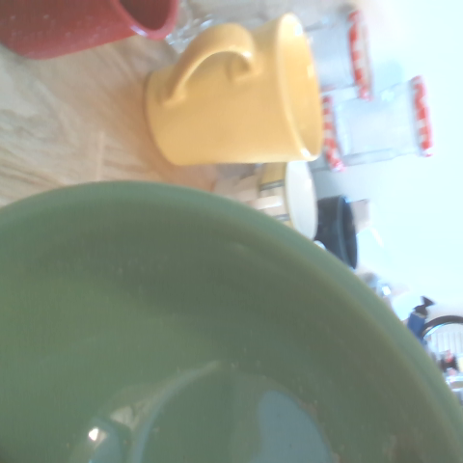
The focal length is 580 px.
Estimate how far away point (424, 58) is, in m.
0.679
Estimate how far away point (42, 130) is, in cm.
32.6
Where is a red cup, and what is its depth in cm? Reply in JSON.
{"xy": [81, 24], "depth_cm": 28.4}
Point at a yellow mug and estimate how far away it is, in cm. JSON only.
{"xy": [236, 93], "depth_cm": 38.9}
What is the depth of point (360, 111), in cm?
68.8
